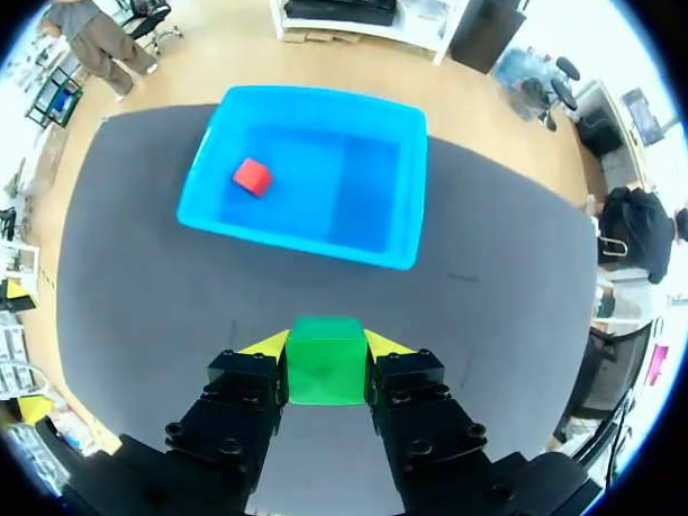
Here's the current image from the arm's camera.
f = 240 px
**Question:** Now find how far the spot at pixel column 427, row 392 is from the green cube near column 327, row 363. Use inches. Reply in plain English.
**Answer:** The Euclidean distance from the green cube near column 327, row 363 to the spot at pixel column 427, row 392 measures 1.7 in.

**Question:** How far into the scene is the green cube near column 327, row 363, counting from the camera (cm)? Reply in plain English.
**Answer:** In camera coordinates, the green cube near column 327, row 363 has a depth of 9.5 cm.

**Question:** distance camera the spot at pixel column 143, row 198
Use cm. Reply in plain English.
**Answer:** The spot at pixel column 143, row 198 is at a depth of 25.1 cm.

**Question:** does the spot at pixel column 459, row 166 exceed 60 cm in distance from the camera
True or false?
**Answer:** False.

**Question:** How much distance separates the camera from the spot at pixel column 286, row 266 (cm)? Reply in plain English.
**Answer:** The depth of the spot at pixel column 286, row 266 is 25.9 cm.

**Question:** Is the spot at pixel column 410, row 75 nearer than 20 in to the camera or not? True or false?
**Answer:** False.

